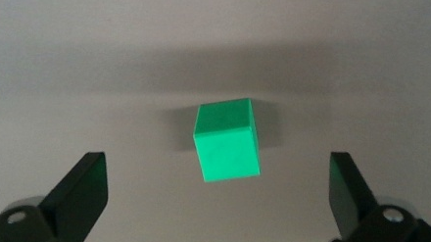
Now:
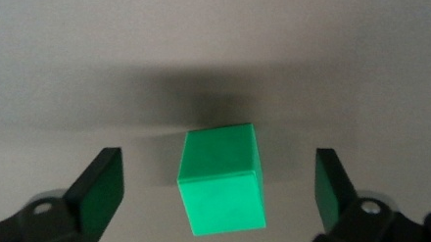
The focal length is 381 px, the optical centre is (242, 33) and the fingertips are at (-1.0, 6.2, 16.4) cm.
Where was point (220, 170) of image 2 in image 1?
[228, 126]
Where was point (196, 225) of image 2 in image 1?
[206, 172]
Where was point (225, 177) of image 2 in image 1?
[229, 132]
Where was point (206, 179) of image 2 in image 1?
[214, 134]
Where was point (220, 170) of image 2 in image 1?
[228, 126]
